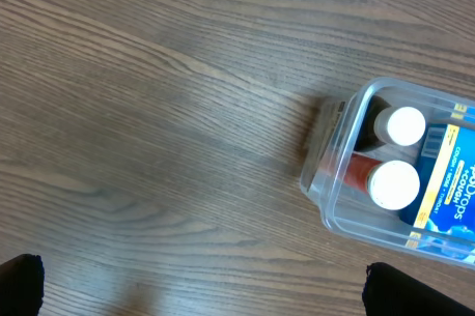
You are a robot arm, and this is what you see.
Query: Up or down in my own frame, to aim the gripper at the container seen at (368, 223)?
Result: down
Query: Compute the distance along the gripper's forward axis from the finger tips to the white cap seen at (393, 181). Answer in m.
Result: 0.126 m
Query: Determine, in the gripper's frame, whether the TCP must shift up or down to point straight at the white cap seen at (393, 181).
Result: down
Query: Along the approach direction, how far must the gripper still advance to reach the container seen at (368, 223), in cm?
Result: 17.7 cm
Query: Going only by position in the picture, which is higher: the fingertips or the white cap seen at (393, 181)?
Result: the white cap seen at (393, 181)
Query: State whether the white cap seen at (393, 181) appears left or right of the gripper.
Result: right
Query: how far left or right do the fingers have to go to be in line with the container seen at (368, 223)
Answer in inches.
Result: 5.9 in to the right
